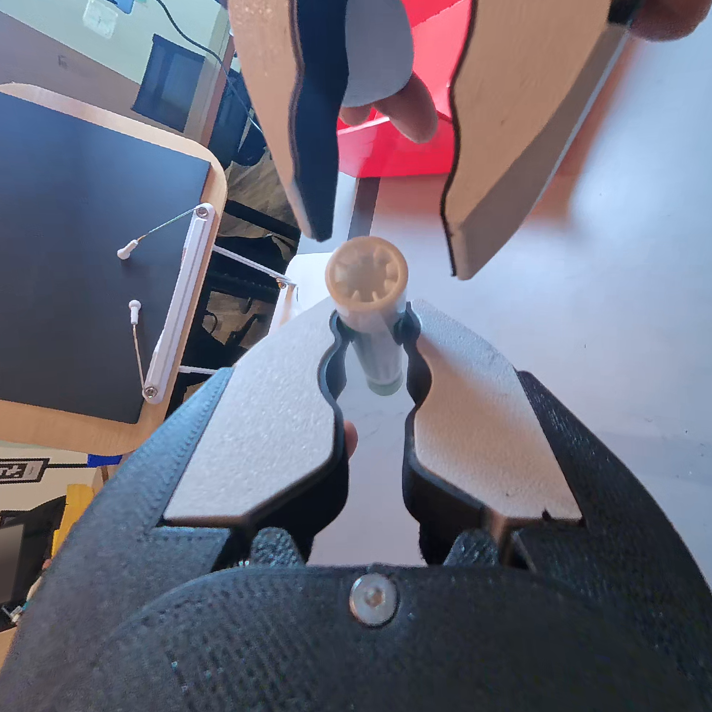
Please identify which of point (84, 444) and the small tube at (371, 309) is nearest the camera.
From the camera's viewpoint, the closer of point (84, 444) and the small tube at (371, 309) is the small tube at (371, 309).
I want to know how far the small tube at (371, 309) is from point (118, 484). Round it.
The segment joining the small tube at (371, 309) and point (118, 484) has a length of 2 inches.
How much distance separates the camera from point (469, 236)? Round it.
Point (469, 236) appears at a camera distance of 3 inches.
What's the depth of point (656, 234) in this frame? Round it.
The depth of point (656, 234) is 8 inches.
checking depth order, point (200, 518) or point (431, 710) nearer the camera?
From the camera's viewpoint, the closer of point (200, 518) and point (431, 710) is point (431, 710).
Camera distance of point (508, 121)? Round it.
Relative to the camera, point (508, 121) sits at a depth of 3 inches.
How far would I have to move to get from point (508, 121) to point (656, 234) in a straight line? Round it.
Measured in 3D, the distance from point (508, 121) to point (656, 234) is 8 inches.
